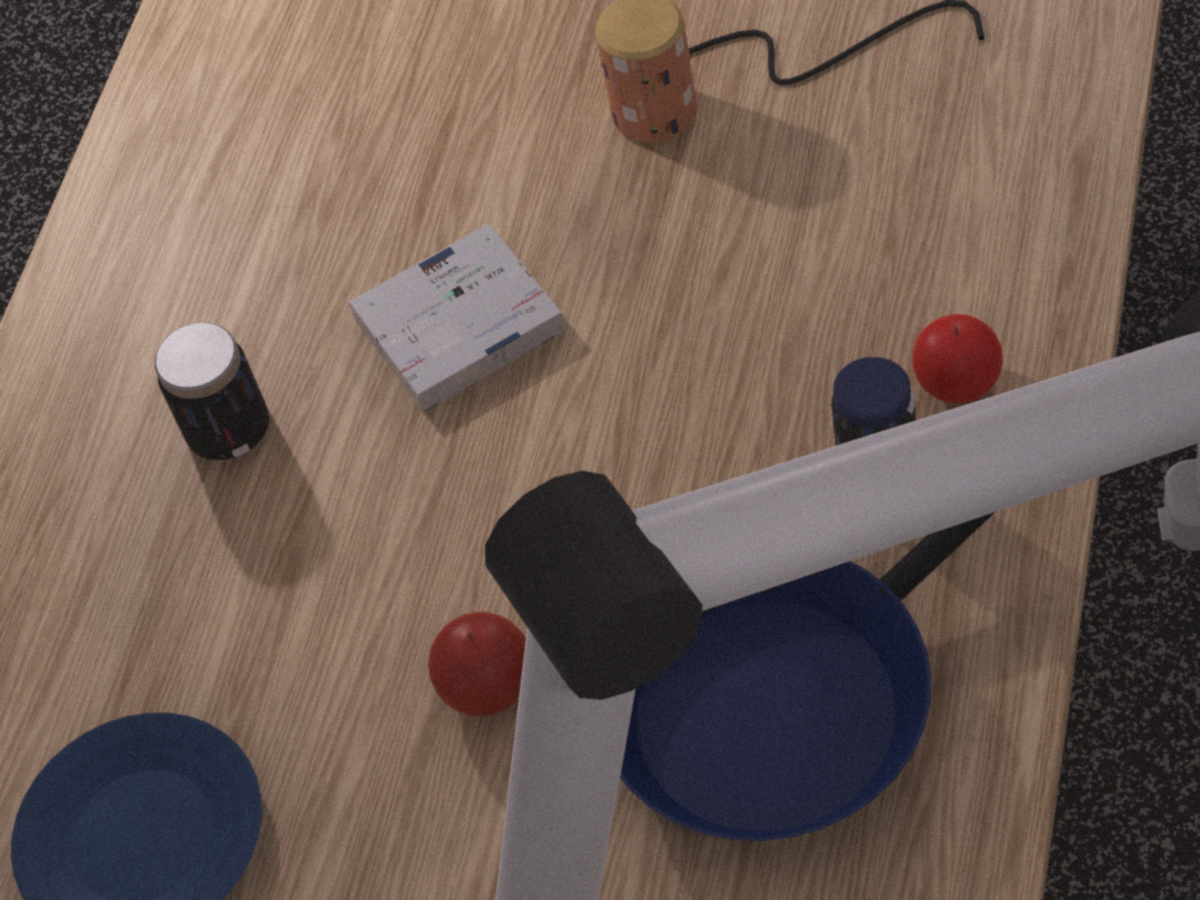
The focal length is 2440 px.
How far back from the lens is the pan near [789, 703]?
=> 5.8 ft
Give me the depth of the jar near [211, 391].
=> 6.2 ft
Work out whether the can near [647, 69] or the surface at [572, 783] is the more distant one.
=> the can near [647, 69]
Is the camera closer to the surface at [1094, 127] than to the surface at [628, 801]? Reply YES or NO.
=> NO
